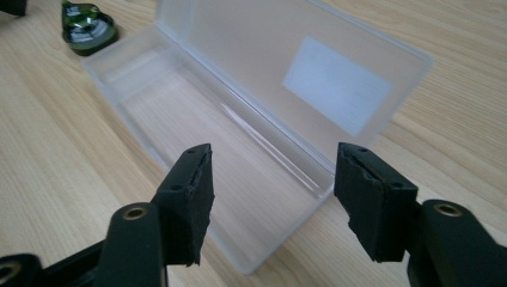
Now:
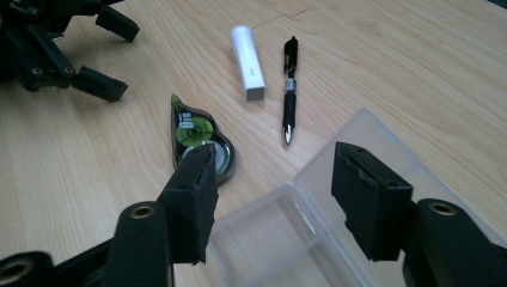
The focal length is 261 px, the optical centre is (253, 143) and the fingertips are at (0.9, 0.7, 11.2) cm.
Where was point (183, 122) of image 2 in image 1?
[71, 12]
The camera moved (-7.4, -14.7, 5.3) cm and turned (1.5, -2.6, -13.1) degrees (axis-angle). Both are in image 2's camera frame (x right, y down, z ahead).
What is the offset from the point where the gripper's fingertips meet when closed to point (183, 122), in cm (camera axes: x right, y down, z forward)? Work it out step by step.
Same point in image 1: (71, 12)
Lens distortion: small
Corrected for the turn = (71, 12) rotated by (-1.5, 2.6, 13.1) degrees = (122, -11)
Disparity in y = -11 - 122 = -133 px
Pixels from centre = -11 - 143 = -154 px
Depth = (focal length * move down - pixels from centre * move ahead) / disparity = (261 * (-14.7) - (-154) * 5.3) / (-133) = (-3836.7 - (-816.2)) / (-133) = -3020.5 / (-133) = 22.7 cm
Right of the camera = (x - centre x) * depth / focal length = (183 - 253) * 22.7 / 261 = -6.1 cm
Down from the camera = (y - centre y) * depth / focal length = (122 - 143) * 22.7 / 261 = -1.8 cm
Offset = (right, down, depth) - fingertips = (-6.1, -1.8, 22.7) - (0.9, 0.7, 11.2) = (-7.0, -2.5, 11.5) cm
Would the fingertips close on that exact spot? no
